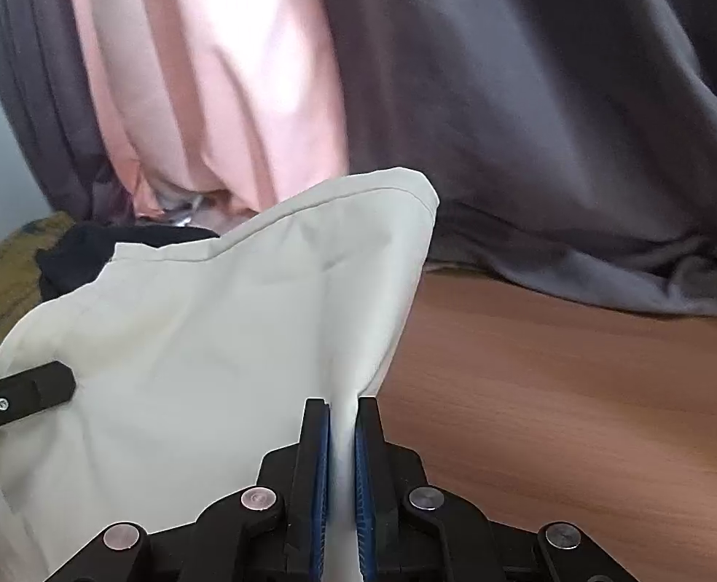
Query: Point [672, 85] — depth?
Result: 27 centimetres
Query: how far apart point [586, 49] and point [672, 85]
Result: 9 centimetres
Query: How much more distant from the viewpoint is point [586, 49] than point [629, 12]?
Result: 5 centimetres
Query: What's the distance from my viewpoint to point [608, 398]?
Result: 32 centimetres
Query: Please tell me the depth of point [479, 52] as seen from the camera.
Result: 34 centimetres
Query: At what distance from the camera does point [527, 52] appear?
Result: 34 centimetres
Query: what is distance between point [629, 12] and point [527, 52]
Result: 11 centimetres
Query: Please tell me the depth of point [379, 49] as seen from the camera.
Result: 39 centimetres
